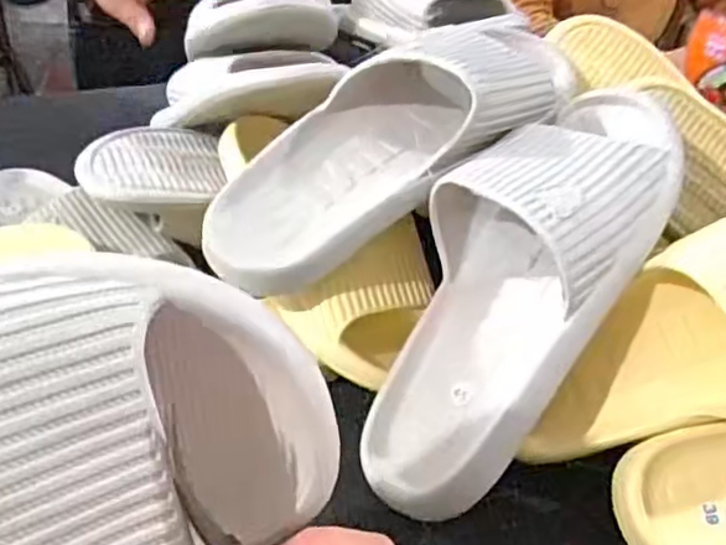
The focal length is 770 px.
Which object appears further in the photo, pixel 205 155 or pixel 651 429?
pixel 205 155

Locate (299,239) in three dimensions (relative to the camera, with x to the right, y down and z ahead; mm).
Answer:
(-38, -20, 461)

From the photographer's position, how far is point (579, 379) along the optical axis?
17.57 inches

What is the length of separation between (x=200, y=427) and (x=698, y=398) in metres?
0.280

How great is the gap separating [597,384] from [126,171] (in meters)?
0.348

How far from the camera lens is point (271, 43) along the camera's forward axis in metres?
0.602

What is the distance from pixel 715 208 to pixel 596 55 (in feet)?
0.474

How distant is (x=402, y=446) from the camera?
1.403 feet

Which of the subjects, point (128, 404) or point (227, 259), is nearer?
point (128, 404)

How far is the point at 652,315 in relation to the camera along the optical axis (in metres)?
0.437

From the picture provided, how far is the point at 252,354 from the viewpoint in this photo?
0.851 feet

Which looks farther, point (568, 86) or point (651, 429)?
point (568, 86)

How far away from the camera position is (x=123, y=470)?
0.223 meters

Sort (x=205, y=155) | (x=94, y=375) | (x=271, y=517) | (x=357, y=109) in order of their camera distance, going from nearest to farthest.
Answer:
(x=94, y=375), (x=271, y=517), (x=357, y=109), (x=205, y=155)

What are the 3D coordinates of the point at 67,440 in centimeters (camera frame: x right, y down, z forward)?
(-8.2, 4.7, 21.5)

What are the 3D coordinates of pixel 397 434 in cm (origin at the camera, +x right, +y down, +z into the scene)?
(1.9, 9.1, 43.3)

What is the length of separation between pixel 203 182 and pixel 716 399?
366mm

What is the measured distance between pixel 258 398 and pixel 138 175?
13.06 inches

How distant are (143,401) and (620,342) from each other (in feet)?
0.990

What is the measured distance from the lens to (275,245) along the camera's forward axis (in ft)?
1.508

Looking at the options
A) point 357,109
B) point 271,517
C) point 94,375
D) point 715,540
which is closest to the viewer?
point 94,375

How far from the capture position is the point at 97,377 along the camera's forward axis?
222 millimetres

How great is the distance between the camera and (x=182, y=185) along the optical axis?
55.6 cm
